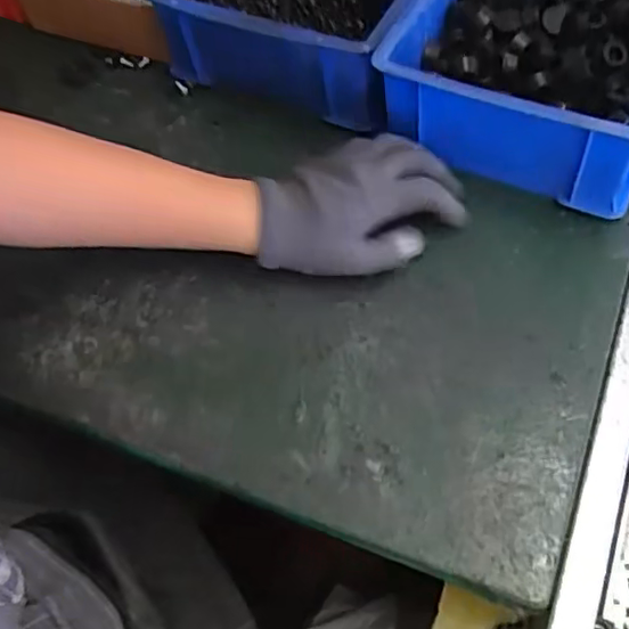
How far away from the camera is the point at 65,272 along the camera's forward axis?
483 millimetres

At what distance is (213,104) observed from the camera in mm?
567

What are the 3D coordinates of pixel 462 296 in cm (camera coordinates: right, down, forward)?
(10.1, -1.2, 44.2)

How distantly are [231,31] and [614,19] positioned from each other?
0.965 feet

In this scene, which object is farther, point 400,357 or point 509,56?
point 509,56

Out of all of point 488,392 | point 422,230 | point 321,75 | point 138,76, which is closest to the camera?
point 488,392

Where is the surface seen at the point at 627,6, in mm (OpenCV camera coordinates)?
(239, -236, 485)

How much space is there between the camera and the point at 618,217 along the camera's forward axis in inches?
18.18

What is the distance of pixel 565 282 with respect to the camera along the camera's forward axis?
17.32 inches

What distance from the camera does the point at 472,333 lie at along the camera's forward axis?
16.89 inches

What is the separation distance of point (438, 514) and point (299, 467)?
3.37 inches

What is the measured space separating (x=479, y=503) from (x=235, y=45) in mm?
380

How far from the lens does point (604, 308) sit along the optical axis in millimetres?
428

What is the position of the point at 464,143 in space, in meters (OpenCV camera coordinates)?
(0.110, -0.125, 0.473)

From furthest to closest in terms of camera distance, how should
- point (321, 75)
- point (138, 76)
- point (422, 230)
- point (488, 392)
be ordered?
point (138, 76), point (321, 75), point (422, 230), point (488, 392)

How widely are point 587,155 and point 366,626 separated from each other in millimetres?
435

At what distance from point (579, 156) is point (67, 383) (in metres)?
0.368

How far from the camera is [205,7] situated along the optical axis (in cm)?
50.7

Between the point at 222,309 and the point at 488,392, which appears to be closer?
the point at 488,392

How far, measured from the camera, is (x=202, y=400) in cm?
42.4

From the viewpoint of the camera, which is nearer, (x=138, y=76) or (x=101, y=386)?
(x=101, y=386)

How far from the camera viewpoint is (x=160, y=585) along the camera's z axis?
0.554m

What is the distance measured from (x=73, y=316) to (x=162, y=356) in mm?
73
